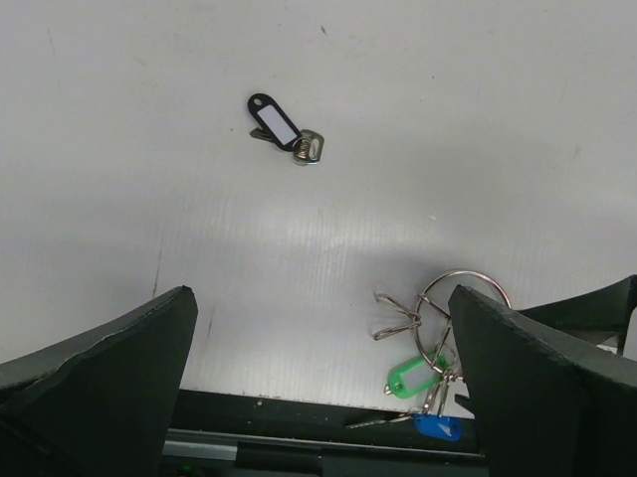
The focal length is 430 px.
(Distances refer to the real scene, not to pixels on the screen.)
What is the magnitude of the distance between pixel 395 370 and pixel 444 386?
0.136 ft

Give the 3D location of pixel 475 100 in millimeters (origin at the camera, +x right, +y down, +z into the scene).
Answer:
(123, -108, 336)

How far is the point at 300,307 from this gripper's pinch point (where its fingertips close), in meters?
0.168

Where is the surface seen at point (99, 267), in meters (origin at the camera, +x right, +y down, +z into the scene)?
(-0.147, 0.020, 0.293)

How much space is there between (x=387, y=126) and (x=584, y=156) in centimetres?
17.1

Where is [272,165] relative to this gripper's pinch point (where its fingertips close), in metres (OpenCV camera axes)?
(-0.035, -0.072, 0.163)

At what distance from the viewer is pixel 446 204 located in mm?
332

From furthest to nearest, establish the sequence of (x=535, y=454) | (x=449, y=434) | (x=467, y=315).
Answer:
(x=449, y=434) > (x=467, y=315) > (x=535, y=454)

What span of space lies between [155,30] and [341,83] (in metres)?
0.134

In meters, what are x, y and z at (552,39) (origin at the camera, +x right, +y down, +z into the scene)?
(0.192, -0.163, 0.347)

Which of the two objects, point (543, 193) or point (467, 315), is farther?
point (543, 193)

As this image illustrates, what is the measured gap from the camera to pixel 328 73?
0.319 metres

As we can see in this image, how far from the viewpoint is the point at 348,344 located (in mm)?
319

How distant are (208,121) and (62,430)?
259mm

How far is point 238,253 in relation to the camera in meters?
0.308

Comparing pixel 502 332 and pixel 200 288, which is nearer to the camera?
pixel 502 332

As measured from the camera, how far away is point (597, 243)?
0.352 m

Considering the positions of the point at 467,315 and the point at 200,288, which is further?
the point at 200,288

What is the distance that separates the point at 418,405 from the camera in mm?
327

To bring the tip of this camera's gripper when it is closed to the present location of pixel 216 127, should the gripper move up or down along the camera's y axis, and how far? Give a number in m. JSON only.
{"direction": "up", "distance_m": 0.098}

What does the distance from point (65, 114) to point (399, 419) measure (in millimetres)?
323

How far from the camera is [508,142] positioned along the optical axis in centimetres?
34.0

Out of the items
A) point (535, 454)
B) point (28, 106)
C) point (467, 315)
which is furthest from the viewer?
point (28, 106)

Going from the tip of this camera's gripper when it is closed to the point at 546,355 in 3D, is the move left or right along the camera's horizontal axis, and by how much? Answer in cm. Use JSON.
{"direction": "right", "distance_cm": 4.3}

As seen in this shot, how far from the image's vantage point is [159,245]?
0.982ft

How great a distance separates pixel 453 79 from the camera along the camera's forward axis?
334mm

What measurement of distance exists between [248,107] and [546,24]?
0.254 metres
